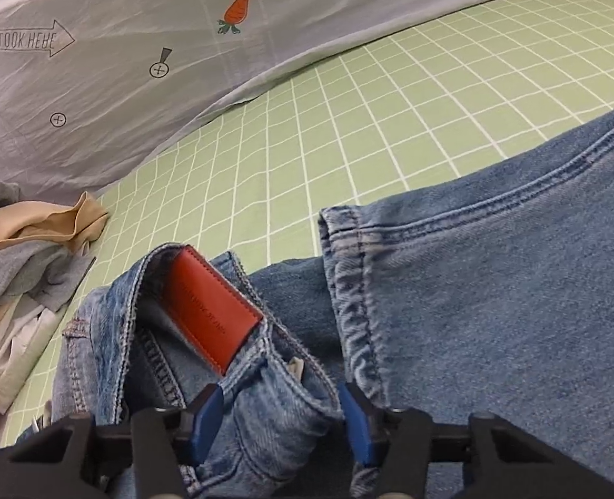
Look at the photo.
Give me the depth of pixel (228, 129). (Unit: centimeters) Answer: 49.6 cm
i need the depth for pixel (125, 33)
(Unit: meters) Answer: 0.445 m
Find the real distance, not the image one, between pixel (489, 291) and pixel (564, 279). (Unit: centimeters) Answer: 3.7 cm
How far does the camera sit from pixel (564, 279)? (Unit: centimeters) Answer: 14.7 cm
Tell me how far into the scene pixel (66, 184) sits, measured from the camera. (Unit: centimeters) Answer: 59.2 cm
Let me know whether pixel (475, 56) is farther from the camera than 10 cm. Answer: yes
